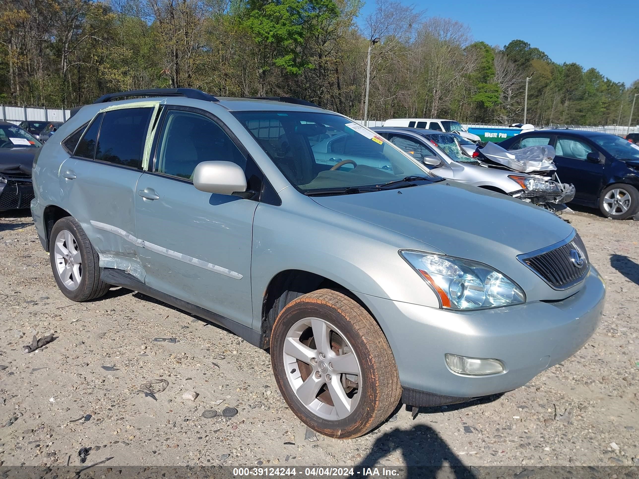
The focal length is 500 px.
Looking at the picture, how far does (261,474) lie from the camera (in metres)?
2.50

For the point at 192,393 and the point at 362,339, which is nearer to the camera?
the point at 362,339

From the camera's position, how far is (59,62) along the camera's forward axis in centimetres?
4559

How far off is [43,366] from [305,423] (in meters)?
2.02

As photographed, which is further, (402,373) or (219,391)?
(219,391)

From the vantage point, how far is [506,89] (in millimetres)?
77938

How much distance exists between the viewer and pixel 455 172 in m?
8.48

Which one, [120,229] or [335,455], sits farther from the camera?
[120,229]

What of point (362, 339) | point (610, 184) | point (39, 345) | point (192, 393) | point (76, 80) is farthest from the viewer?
point (76, 80)

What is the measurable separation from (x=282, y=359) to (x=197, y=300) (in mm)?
896

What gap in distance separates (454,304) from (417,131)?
7740 millimetres

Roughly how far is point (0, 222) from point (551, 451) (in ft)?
28.6

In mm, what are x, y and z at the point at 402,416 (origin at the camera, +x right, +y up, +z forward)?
(507, -1080, 3025)

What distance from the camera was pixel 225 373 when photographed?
11.5 feet

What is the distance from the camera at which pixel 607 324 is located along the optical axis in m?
4.46

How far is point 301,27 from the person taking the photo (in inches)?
1726

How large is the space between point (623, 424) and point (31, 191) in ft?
28.9

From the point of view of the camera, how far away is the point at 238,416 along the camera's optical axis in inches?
118

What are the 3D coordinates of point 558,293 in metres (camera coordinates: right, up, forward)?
(1.29, -0.29, 2.68)

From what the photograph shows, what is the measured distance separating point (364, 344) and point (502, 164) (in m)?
7.54

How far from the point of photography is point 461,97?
6431 cm

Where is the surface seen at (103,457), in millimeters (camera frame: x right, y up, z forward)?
(-1131, -1139, 2598)

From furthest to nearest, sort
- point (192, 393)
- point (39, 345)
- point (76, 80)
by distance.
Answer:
point (76, 80), point (39, 345), point (192, 393)
